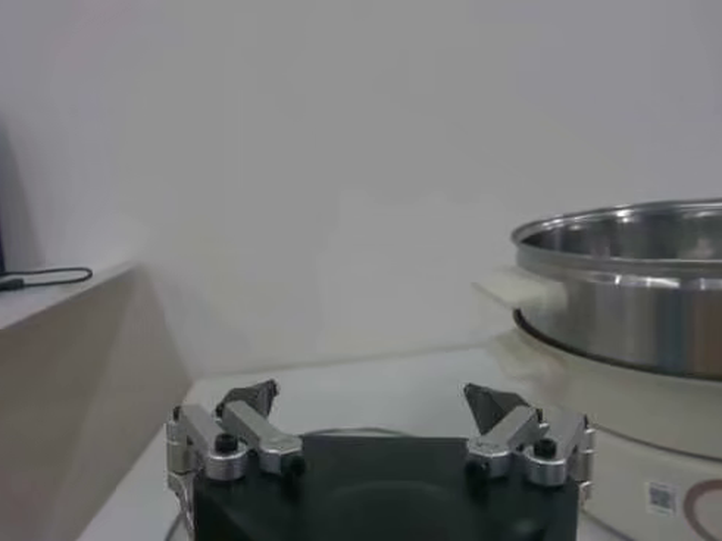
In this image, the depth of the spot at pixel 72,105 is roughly 676mm.
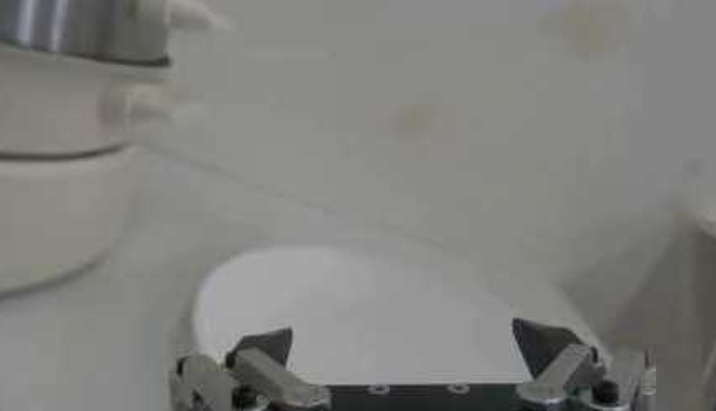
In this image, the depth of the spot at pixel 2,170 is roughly 289mm.
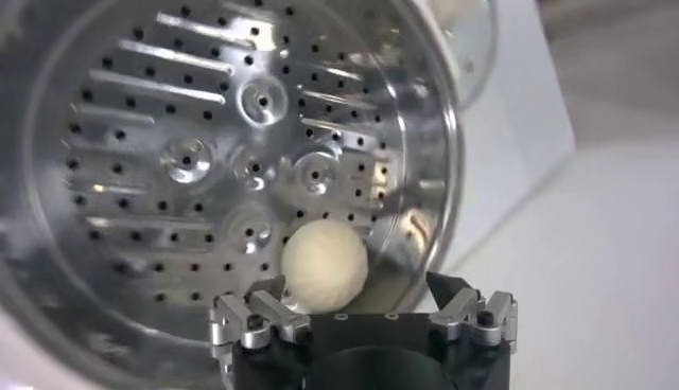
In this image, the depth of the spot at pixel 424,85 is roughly 280mm.
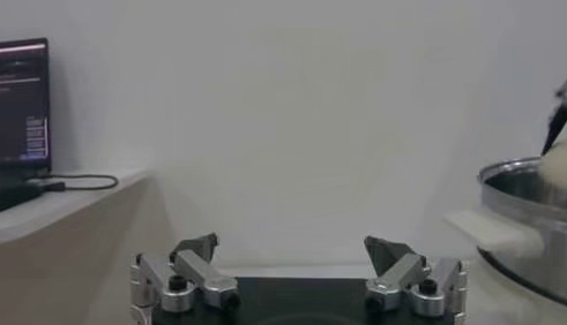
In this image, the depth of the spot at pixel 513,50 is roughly 621mm.
